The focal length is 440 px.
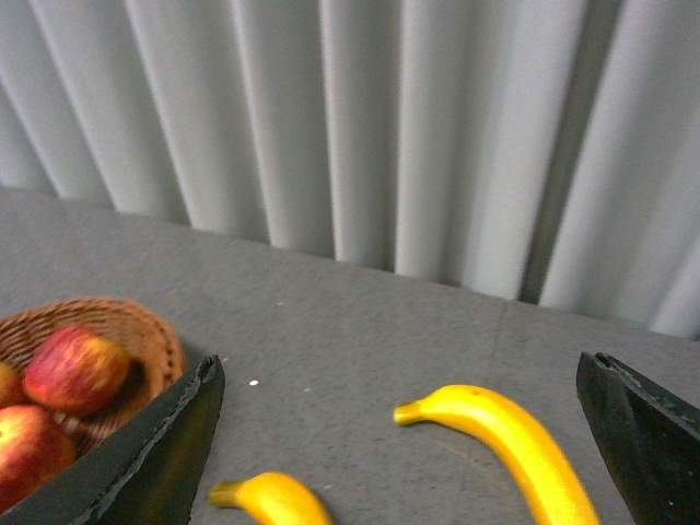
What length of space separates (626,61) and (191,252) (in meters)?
0.536

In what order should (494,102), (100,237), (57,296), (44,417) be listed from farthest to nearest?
(100,237), (57,296), (494,102), (44,417)

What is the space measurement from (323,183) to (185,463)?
0.488m

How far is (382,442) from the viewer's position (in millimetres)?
359

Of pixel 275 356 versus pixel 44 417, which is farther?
pixel 275 356

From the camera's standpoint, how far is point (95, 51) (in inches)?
21.14

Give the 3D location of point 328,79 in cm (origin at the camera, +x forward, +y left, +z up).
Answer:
(42.9, 2.2, 18.7)

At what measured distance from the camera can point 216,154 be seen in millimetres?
568

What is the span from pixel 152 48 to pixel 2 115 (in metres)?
0.376

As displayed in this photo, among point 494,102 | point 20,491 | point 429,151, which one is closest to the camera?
point 20,491

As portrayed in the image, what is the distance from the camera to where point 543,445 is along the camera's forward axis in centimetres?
30.9

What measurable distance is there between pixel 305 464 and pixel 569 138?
14.31 inches

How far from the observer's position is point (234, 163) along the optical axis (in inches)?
22.77

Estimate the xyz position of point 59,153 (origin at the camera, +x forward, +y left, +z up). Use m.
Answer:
(0.683, 0.461, 0.181)

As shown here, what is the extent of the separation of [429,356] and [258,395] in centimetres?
17.0

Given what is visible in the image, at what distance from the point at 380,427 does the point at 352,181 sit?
0.897ft

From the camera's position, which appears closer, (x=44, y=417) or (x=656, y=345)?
(x=44, y=417)

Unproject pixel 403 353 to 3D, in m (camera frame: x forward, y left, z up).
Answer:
(0.438, -0.052, -0.086)

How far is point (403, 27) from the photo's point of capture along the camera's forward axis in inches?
15.04

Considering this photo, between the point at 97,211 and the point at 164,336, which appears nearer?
the point at 164,336

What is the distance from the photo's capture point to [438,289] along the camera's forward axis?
523 millimetres

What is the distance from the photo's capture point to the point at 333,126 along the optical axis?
461mm

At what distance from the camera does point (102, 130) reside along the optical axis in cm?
60.5
